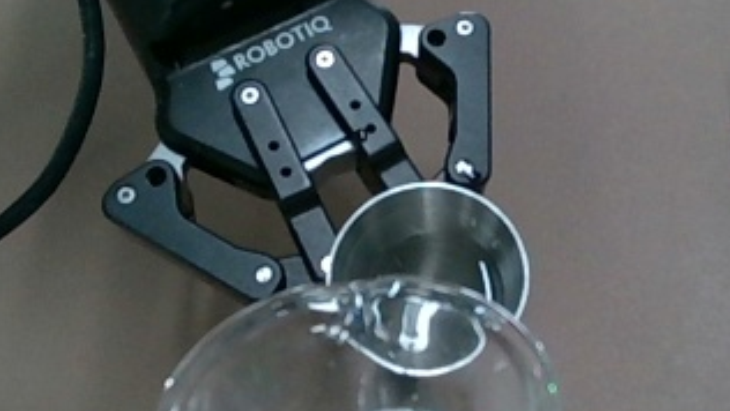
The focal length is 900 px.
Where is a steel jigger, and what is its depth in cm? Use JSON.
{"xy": [433, 259], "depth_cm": 22.0}
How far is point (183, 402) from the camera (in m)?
0.126
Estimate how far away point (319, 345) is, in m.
0.143
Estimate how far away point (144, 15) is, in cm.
22.2
